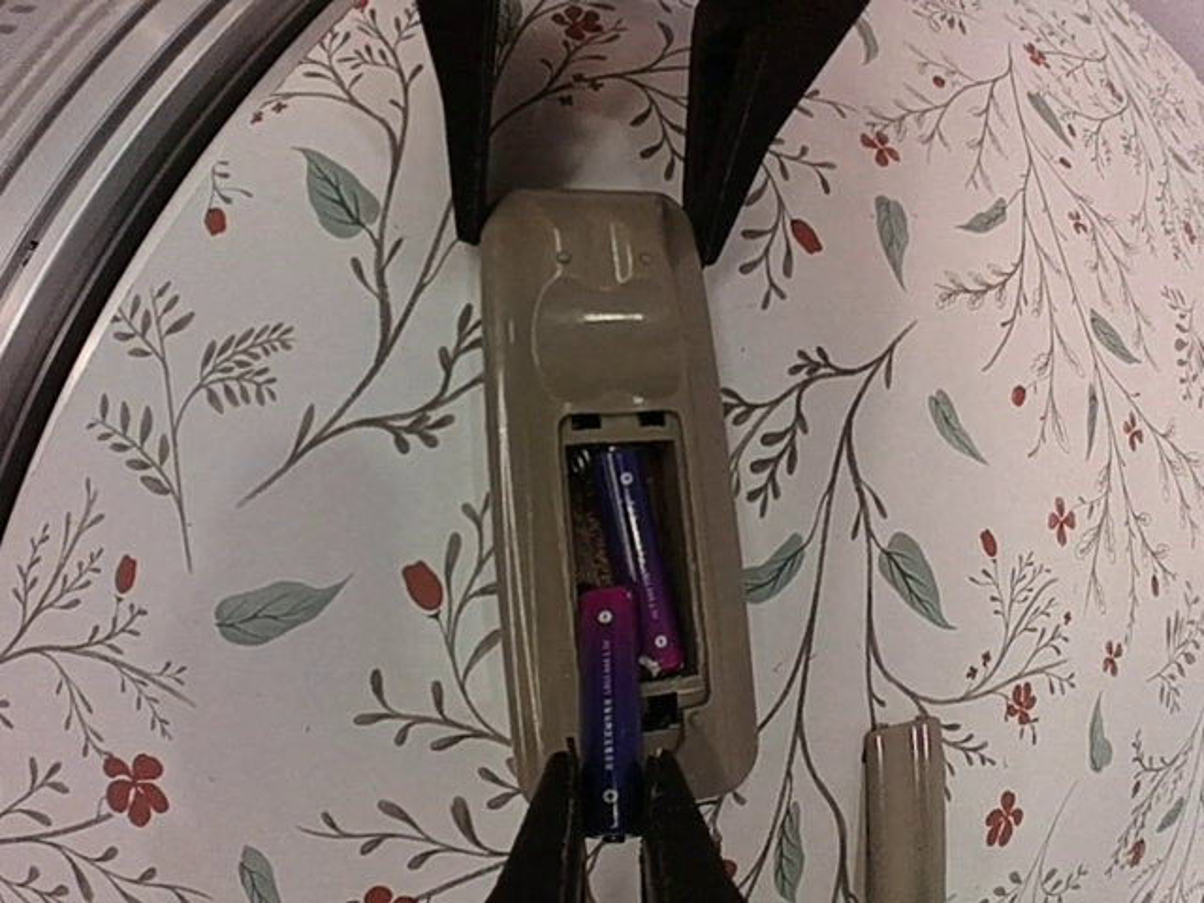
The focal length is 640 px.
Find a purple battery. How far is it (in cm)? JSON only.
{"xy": [621, 484], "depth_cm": 11.9}
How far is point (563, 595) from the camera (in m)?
0.113
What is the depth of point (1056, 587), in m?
0.160
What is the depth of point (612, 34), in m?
0.170
